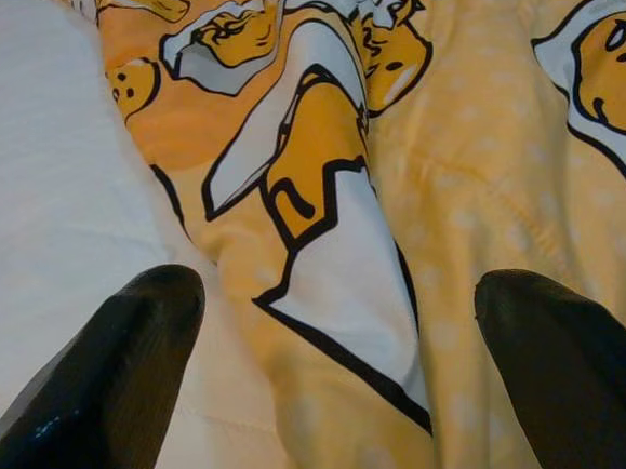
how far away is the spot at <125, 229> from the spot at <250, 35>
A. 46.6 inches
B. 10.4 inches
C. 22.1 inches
B.
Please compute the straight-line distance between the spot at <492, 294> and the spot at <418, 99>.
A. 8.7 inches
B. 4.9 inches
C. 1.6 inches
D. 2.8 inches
A.
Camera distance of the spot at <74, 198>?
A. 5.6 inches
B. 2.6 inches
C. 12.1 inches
C.
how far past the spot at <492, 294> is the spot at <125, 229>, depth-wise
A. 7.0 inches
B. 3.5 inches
A.
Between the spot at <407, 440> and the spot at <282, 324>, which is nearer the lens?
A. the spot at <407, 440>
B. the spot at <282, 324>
A.
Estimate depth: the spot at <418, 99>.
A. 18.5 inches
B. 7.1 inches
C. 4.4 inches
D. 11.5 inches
D.
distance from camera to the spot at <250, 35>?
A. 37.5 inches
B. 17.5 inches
B.
